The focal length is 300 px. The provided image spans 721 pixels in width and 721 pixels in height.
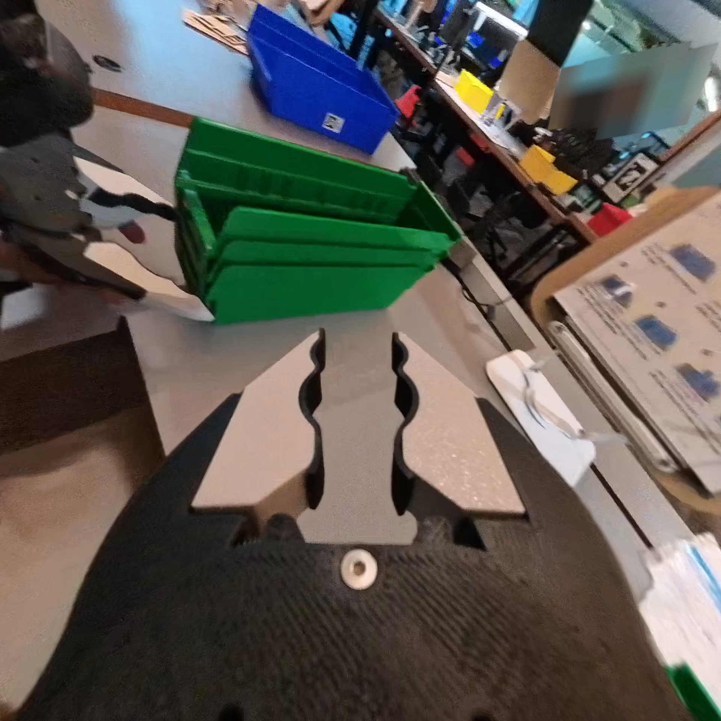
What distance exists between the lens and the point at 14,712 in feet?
0.646

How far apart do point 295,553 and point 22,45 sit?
0.716ft

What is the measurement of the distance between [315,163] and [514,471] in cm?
34.7

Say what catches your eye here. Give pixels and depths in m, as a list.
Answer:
- nested bins (308, 238): 0.264 m

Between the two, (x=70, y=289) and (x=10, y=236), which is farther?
(x=70, y=289)

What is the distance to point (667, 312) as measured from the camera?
36.3 centimetres

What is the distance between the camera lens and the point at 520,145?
198.2cm

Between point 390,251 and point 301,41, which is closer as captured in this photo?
point 390,251

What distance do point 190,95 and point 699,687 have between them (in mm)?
962

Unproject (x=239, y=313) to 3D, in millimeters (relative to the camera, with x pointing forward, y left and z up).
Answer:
(323, 129, 50)

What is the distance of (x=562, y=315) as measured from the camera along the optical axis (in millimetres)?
415

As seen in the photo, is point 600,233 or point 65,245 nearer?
point 65,245

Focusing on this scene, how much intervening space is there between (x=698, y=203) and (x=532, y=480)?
1.672 ft

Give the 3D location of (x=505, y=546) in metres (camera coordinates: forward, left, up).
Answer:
(0.057, -0.027, -0.035)

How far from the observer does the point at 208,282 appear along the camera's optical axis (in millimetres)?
265

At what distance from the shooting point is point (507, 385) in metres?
0.529

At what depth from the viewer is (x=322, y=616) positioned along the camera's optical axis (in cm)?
4.5

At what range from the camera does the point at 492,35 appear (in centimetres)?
159.5
